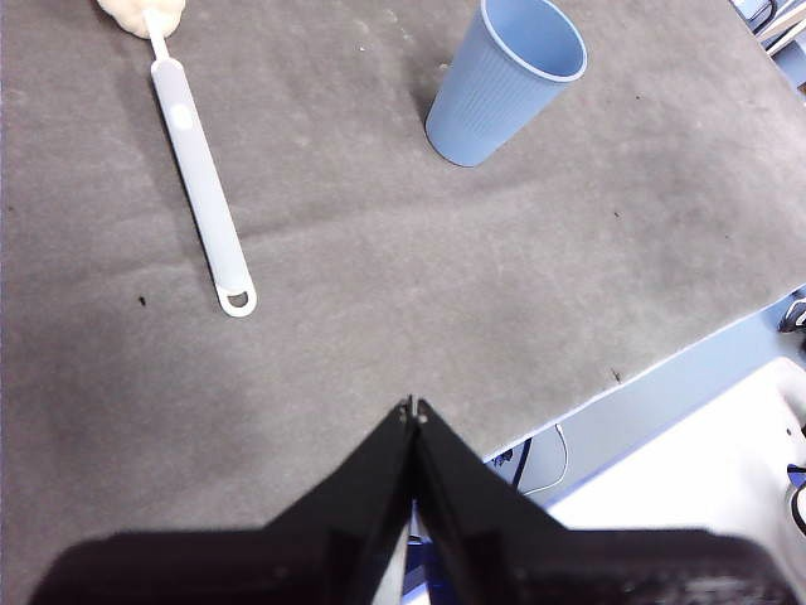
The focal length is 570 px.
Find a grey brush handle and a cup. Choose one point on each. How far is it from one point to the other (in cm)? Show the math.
Grey brush handle: at (210, 211), depth ≈ 31.9 cm
Cup: at (513, 85), depth ≈ 37.1 cm
Difference in the image plane ≈ 19.9 cm
Depth difference = 37.1 - 31.9 = 5.2 cm
Distance = √(difference in the image plane² + depth difference²) = √(19.9² + 5.2²) = 20.6 cm
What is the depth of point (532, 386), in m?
0.38
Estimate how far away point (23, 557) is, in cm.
23.2
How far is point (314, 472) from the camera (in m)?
0.30
